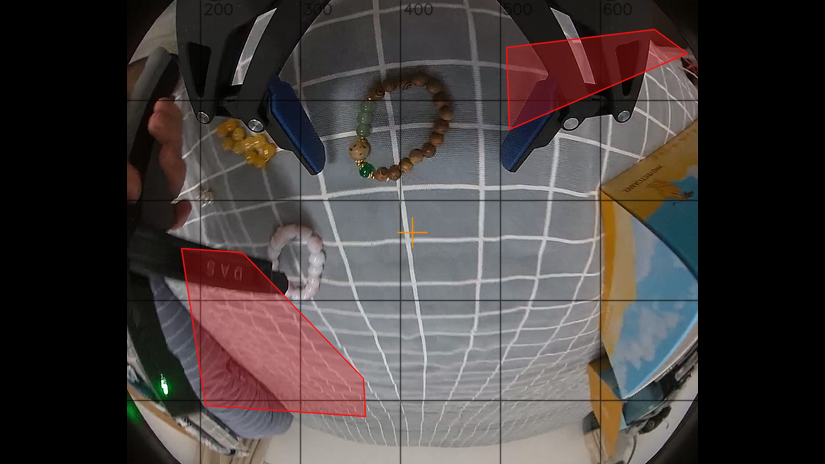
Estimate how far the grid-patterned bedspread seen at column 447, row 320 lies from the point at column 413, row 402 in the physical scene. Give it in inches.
Best guess: 13.5 inches.
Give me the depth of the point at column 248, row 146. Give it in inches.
Depth: 4.4 inches.
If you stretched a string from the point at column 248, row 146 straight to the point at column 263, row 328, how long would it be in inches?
They're about 10.3 inches apart.
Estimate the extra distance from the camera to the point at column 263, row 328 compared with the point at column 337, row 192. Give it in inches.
Depth difference is 4.3 inches.
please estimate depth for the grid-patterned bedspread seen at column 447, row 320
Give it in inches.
About 7.1 inches.
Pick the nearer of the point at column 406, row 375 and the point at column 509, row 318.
Should be the point at column 509, row 318.
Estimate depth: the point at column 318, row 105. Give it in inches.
It's 4.0 inches away.
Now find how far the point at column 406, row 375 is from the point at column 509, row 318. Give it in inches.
They're about 7.2 inches apart.
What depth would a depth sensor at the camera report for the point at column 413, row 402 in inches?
Approximately 14.2 inches.
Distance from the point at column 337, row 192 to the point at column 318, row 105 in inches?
Close to 2.2 inches.
